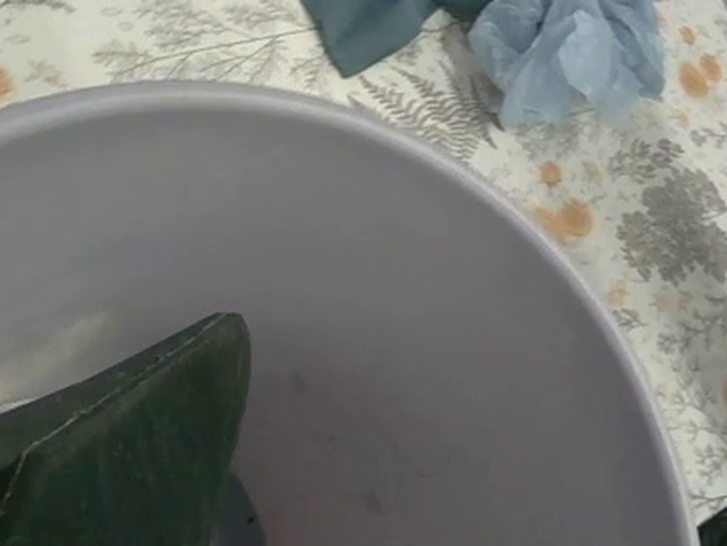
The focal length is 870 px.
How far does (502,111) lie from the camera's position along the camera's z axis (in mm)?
598

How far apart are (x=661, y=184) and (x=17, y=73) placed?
0.486 metres

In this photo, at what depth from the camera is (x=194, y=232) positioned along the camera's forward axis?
0.824 feet

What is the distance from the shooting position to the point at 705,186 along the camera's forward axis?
0.731 metres

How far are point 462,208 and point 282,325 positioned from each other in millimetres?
75

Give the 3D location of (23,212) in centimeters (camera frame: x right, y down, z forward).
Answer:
(-7.7, -1.4, 21.4)

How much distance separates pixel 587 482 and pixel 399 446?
2.69 inches

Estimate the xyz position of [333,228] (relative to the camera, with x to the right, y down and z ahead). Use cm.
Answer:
(-0.8, -1.3, 25.6)

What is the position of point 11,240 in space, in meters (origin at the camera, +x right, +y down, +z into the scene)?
(-0.080, -0.008, 0.218)

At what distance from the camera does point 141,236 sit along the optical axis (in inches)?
9.61

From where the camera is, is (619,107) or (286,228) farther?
(619,107)

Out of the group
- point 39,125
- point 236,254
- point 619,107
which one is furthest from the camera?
point 619,107

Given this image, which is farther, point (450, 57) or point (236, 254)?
point (450, 57)

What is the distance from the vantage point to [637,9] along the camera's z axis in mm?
616

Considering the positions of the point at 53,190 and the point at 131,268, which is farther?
the point at 131,268

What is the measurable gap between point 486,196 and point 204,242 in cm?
8.0

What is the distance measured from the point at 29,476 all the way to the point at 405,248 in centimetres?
17.8

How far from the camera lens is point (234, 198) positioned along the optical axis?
0.800ft

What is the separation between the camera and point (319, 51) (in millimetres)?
581

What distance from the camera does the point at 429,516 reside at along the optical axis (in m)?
0.305

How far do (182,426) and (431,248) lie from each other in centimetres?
14.2

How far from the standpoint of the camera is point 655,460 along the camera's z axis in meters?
0.251

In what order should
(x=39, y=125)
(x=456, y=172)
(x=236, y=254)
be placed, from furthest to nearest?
(x=236, y=254), (x=456, y=172), (x=39, y=125)
